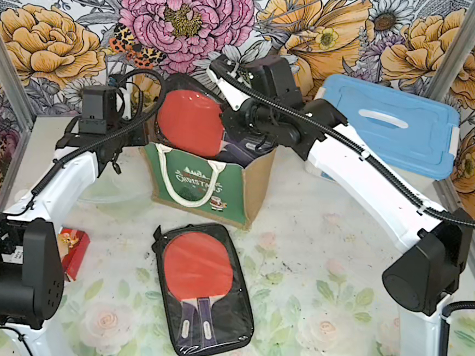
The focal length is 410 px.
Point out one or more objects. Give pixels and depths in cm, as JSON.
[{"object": "green burlap Christmas canvas bag", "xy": [218, 190], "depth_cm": 94.0}, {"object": "blue lid plastic storage box", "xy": [421, 136], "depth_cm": 95.0}, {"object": "red snack packet", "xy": [73, 244], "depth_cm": 92.8}]
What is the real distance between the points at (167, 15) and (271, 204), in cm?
54.1
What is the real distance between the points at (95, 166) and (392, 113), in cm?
71.3
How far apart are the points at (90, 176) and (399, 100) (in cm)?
77.8
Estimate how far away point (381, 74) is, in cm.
117.4
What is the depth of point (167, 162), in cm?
88.6
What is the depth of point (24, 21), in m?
1.039
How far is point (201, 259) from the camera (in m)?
0.928
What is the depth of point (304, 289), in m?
0.913
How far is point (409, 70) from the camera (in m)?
1.161
